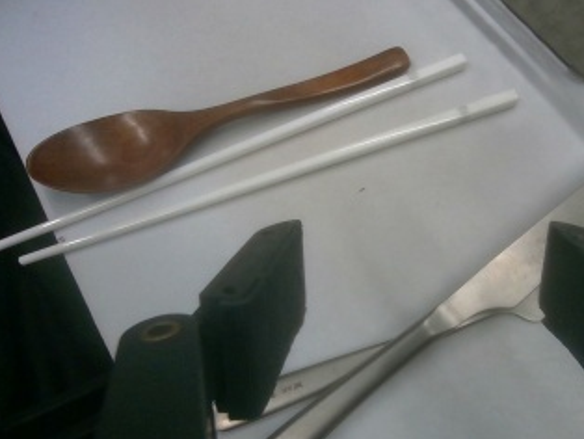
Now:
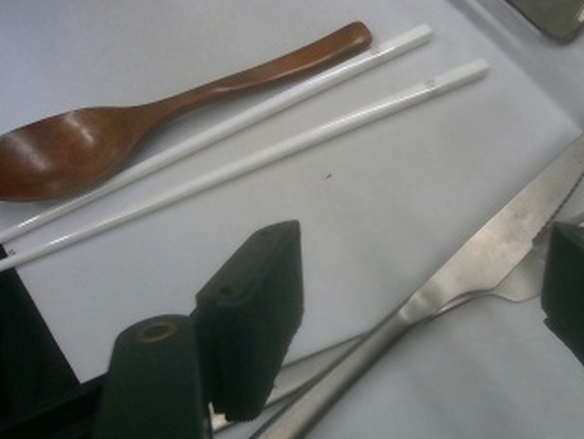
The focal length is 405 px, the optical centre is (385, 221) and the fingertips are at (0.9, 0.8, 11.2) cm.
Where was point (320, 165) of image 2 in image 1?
[354, 179]
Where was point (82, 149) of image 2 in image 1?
[134, 148]
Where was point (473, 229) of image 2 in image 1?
[497, 250]
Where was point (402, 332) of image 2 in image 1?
[425, 342]
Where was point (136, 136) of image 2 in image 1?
[186, 139]
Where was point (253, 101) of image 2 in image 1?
[296, 114]
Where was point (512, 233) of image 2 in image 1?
[533, 256]
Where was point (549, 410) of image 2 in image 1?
[560, 427]
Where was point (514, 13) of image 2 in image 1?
[544, 49]
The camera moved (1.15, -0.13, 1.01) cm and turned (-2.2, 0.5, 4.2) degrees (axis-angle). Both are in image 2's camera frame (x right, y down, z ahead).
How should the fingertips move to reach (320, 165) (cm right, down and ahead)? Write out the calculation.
In image 1: (354, 179)
Lens distortion: small
Corrected for the turn = (354, 179) rotated by (2.2, -0.5, -4.2) degrees = (347, 166)
Parallax in x = 347 - 320 = 27 px
Pixels from centre = 347 - 385 = -38 px
Depth = (focal length * move right - pixels from centre * move ahead) / parallax = (405 * 1.15 - (-38) * 1.01) / 27 = (465.75 - (-38.38)) / 27 = 504.13 / 27 = 18.7 cm
Right of the camera = (x - centre x) * depth / focal length = (320 - 385) * 18.7 / 405 = -3.0 cm
Down from the camera = (y - centre y) * depth / focal length = (165 - 221) * 18.7 / 405 = -2.6 cm
Offset = (right, down, depth) - fingertips = (-3.0, -2.6, 18.7) - (0.9, 0.8, 11.2) = (-3.9, -3.4, 7.5) cm
If I closed now, would that point be between the fingertips? no
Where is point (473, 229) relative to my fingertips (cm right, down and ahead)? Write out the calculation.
In image 1: (497, 250)
Lens distortion: small
Corrected for the turn = (497, 250) rotated by (2.2, -0.5, -4.2) degrees = (494, 226)
Parallax in x = 494 - 473 = 21 px
Pixels from centre = 494 - 385 = 109 px
Depth = (focal length * move right - pixels from centre * move ahead) / parallax = (405 * 1.15 - 109 * 1.01) / 21 = (465.75 - 110.09) / 21 = 355.66 / 21 = 16.9 cm
Right of the camera = (x - centre x) * depth / focal length = (473 - 385) * 16.9 / 405 = 3.7 cm
Down from the camera = (y - centre y) * depth / focal length = (229 - 221) * 16.9 / 405 = 0.3 cm
Offset = (right, down, depth) - fingertips = (3.7, 0.3, 16.9) - (0.9, 0.8, 11.2) = (2.8, -0.5, 5.7) cm
If I closed now, would that point be between the fingertips? no
